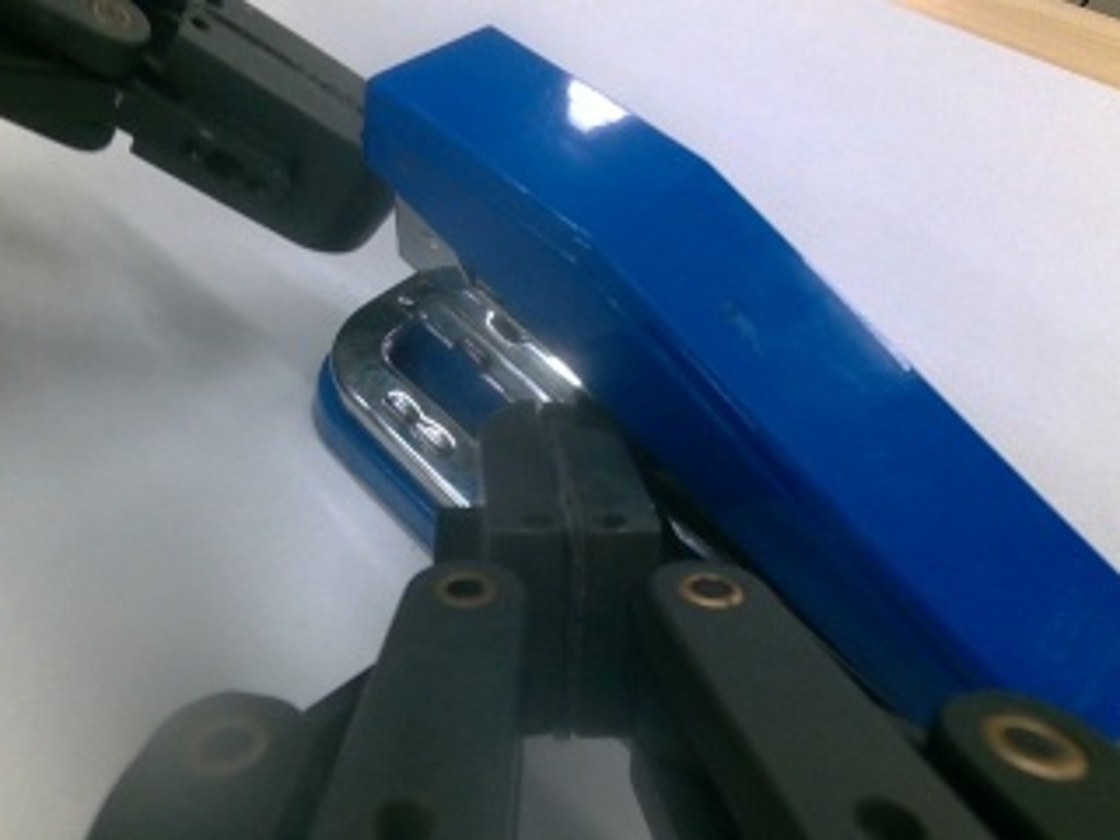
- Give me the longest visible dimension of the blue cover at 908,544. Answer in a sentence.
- The longest measurement of the blue cover at 908,544 is around 99 mm.
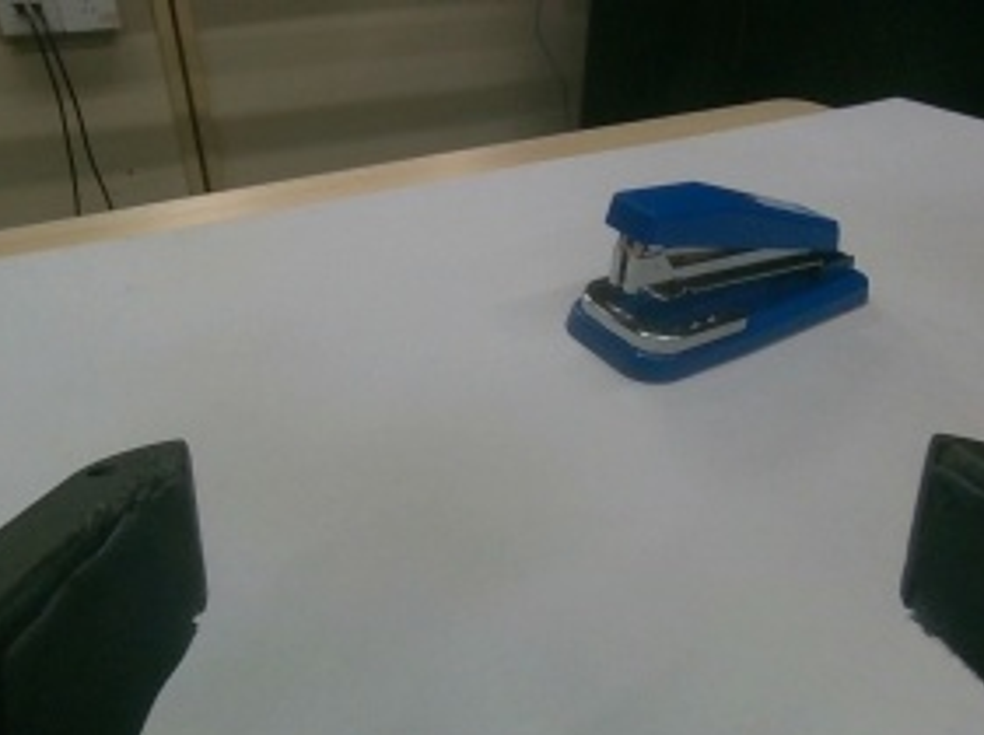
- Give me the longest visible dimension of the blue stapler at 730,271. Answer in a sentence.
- The longest measurement of the blue stapler at 730,271 is around 111 mm.
